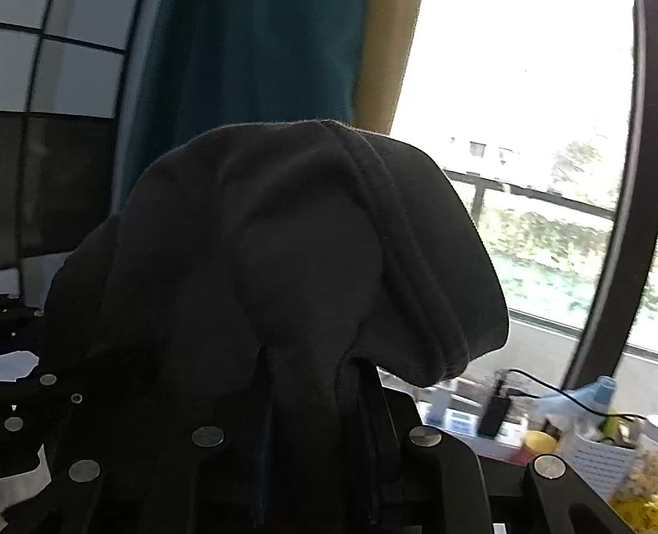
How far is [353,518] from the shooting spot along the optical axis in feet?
0.27

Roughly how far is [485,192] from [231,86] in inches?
62.66

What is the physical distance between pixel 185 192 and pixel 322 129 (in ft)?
0.18

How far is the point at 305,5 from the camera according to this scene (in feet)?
1.65

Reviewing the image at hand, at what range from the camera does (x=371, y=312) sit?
105 millimetres

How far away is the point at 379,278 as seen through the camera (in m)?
0.11

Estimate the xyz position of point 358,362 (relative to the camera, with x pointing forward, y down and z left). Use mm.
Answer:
(101, 24, -7)

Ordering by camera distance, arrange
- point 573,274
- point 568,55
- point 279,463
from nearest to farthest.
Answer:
point 279,463, point 568,55, point 573,274

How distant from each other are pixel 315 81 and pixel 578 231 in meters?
1.71

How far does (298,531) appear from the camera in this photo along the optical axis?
3.31 inches

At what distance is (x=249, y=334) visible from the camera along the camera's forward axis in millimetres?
111

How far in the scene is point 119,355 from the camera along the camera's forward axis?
139 mm

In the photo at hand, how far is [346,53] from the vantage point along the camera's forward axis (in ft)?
1.66

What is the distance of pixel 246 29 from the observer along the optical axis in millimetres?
607

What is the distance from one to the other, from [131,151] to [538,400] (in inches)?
29.60

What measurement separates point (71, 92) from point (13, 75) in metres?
0.12

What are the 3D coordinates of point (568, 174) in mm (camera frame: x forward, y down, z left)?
(1675, -423, -1133)

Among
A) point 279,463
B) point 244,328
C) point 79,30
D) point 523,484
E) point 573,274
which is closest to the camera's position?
point 523,484

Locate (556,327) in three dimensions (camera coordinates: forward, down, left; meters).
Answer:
(1.796, 0.306, -1.119)

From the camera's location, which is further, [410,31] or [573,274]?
[573,274]

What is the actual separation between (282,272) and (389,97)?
0.52 metres

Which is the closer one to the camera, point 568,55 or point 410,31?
point 410,31
